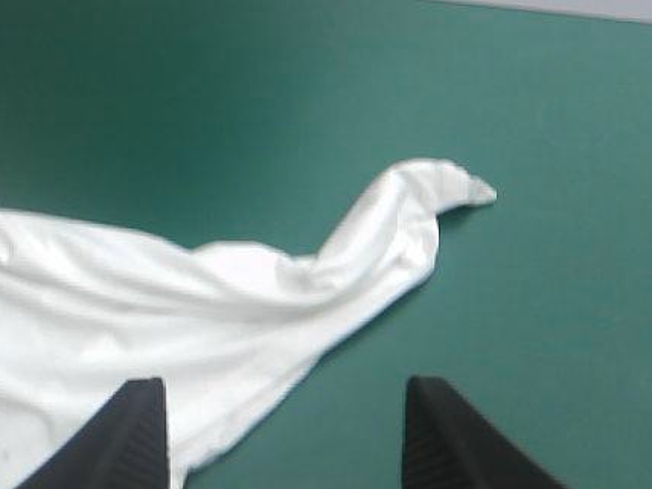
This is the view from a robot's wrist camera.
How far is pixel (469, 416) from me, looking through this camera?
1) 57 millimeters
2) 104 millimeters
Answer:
2
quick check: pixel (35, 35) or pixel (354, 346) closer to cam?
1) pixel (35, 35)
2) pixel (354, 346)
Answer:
2
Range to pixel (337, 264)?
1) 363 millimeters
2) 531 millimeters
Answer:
2
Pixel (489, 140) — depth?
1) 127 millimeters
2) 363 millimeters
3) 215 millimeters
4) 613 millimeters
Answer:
4
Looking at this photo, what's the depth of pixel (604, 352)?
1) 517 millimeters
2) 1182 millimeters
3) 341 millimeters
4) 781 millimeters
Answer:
1
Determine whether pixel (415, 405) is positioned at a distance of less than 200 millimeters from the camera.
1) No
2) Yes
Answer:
2
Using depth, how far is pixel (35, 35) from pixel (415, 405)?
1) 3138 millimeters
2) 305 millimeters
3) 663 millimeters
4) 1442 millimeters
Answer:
3
